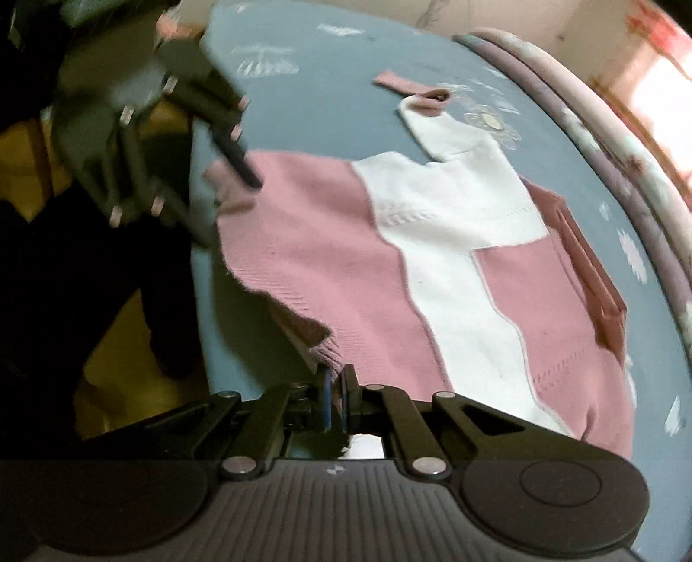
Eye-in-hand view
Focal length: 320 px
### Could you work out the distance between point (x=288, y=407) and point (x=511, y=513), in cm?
7.5 cm.

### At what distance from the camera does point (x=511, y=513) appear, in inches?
1.5 in.

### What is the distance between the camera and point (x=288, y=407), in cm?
9.9 cm.

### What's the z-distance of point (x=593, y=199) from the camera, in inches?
22.7 in.

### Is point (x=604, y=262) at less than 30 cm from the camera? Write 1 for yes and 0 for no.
0

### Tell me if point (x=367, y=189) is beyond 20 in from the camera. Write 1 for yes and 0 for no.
0

